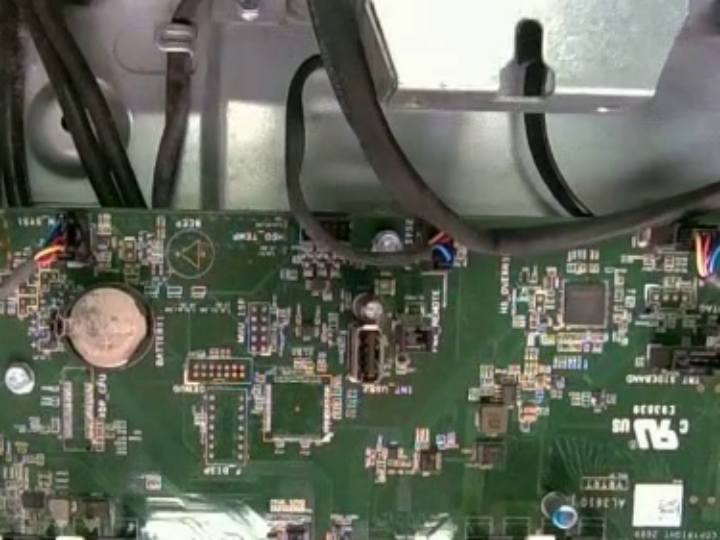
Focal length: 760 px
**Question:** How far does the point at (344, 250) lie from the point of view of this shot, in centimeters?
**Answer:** 19.4 centimeters

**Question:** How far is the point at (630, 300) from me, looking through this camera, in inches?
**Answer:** 8.1 inches

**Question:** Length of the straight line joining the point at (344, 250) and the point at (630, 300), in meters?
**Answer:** 0.076 meters

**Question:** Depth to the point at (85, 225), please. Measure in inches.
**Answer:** 7.4 inches

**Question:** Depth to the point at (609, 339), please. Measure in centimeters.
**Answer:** 20.6 centimeters

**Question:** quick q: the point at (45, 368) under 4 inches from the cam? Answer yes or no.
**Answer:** no

